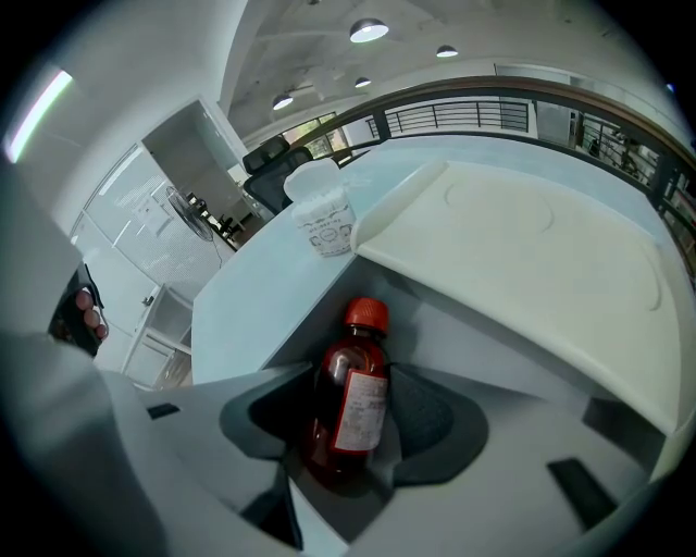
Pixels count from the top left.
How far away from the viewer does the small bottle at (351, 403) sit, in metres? 0.08 metres
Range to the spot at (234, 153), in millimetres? 1605 millimetres
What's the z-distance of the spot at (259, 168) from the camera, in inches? 37 inches
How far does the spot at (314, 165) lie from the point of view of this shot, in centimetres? 17 centimetres
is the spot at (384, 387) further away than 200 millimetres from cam no
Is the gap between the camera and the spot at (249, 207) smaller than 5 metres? yes
